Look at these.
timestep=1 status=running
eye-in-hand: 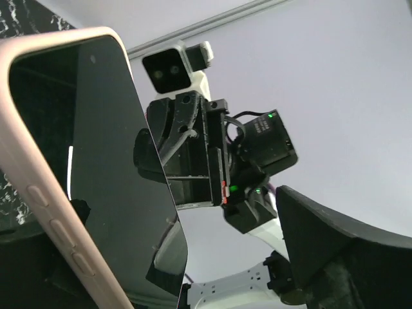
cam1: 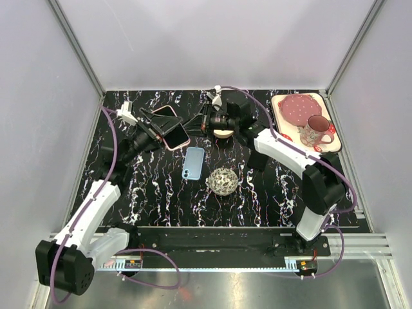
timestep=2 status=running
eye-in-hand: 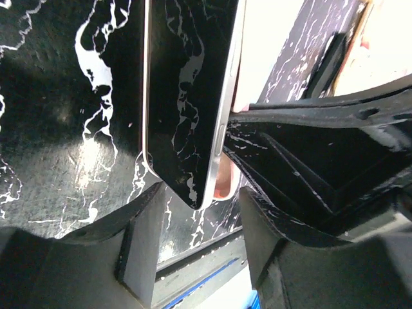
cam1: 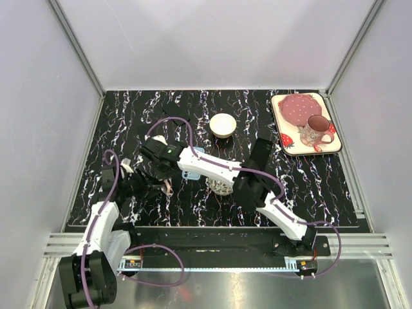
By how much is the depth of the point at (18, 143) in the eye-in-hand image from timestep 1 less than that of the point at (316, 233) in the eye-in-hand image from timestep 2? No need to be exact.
2 cm.
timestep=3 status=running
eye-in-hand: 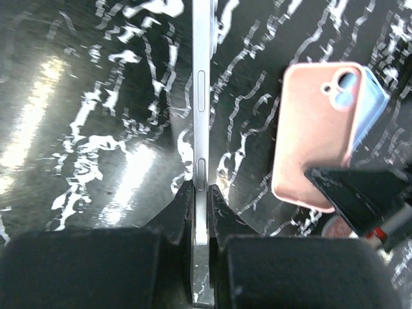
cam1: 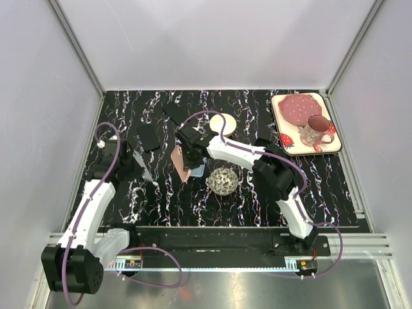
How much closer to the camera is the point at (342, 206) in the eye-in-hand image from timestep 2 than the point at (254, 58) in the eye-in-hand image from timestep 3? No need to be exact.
15 cm.
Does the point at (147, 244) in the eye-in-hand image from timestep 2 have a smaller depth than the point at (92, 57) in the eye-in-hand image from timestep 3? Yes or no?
Yes.
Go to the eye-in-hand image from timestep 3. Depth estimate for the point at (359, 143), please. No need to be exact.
Approx. 35 cm.
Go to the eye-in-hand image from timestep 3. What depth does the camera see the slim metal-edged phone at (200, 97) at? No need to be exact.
Approx. 12 cm.
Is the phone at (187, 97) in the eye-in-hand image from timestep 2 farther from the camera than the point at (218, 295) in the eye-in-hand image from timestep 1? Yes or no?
No.
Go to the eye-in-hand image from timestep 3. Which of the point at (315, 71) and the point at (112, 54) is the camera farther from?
The point at (315, 71).
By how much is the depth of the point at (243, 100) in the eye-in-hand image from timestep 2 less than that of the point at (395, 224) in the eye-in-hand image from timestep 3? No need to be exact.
7 cm.
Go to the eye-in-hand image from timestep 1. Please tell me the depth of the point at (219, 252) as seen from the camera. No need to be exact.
Approx. 88 cm.
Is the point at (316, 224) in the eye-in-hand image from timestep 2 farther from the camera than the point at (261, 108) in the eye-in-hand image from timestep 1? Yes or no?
No.
